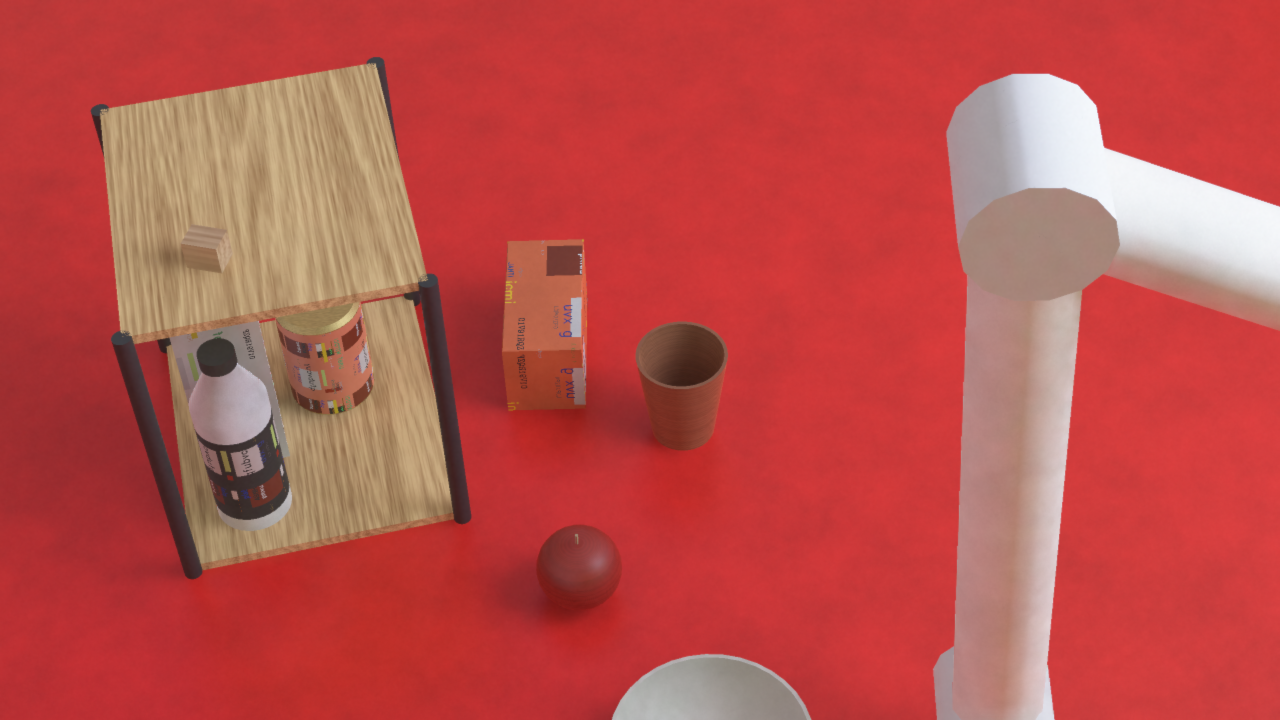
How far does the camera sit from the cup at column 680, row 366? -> Looks like 1.81 m.
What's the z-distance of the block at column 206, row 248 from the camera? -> Roughly 1.55 m from the viewpoint.
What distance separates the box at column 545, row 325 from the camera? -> It's about 1.80 m away.
